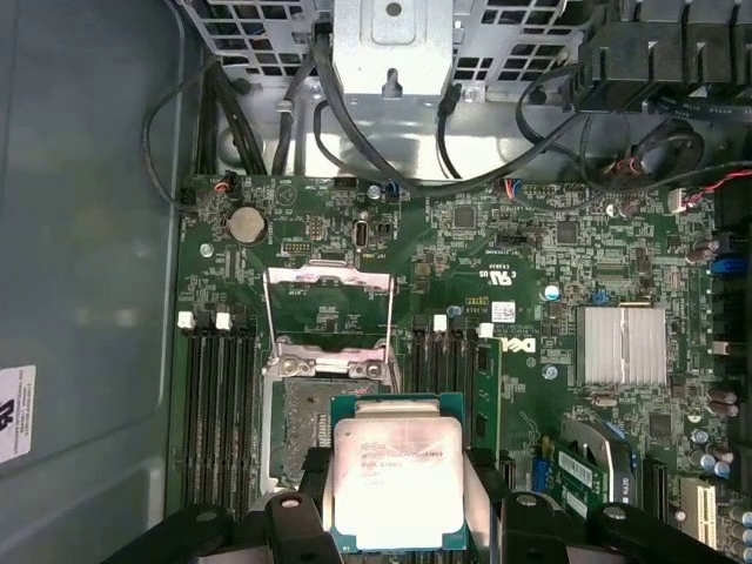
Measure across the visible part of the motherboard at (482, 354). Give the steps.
Physical size ≈ 30.0 cm
Opposite edges: (174, 342), (712, 363)
Size in the image = √((712 − 174)² + (363 − 342)²) = 538 px
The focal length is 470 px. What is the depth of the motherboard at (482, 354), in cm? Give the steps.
Distance = focal length × physical size ÷ size in the image = 470 × 30.0 ÷ 538 = 26.2 cm
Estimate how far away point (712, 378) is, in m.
0.255
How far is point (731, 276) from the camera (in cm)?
25.0
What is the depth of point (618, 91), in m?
0.200
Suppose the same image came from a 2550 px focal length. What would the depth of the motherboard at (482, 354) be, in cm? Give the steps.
Distance = focal length × physical size ÷ size in the image = 2550 × 30.0 ÷ 538 = 142.2 cm
